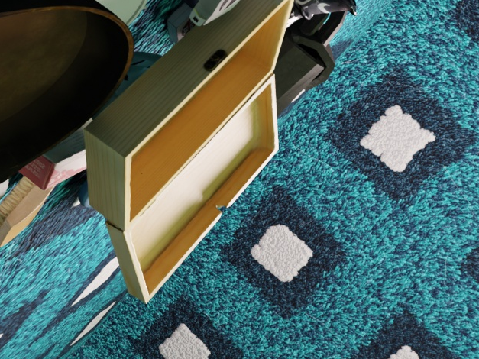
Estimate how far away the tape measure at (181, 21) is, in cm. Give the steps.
Opposite edges: (167, 31), (192, 9)
Real size ~ 4.0 cm
Apparent size = sqrt((192 - 167)**2 + (31 - 9)**2) = 33 px
Focal length ~ 700 px
Distance = focal length * real size / apparent size = 700 * 4.0 / 33 = 84.8 cm
